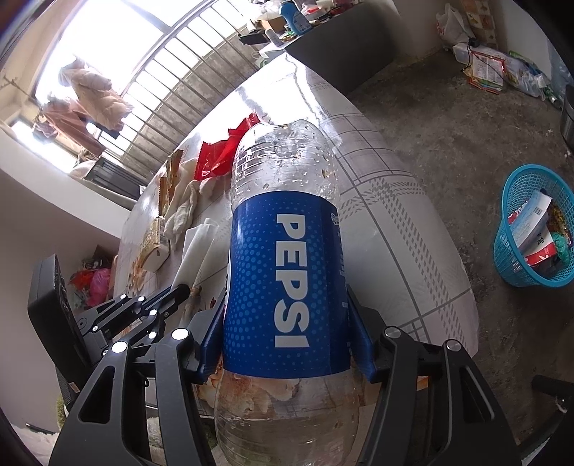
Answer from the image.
[INFO] pixel [164, 182] range from camera (millimetres): 374
[INFO] closer: pixel [376, 127] or pixel [429, 222]: pixel [429, 222]
[INFO] measured depth of pixel [300, 153] (millimetres): 109
[INFO] closer to camera (pixel [390, 72] vs pixel [119, 356]): pixel [119, 356]
[INFO] true distance pixel [177, 385] to pixel [300, 153] (millimetres): 114
[INFO] pixel [177, 385] depth from viewpoint (millimetres): 50
[INFO] spatial distance pixel [390, 72] to pixel [429, 222] (millimetres): 1224
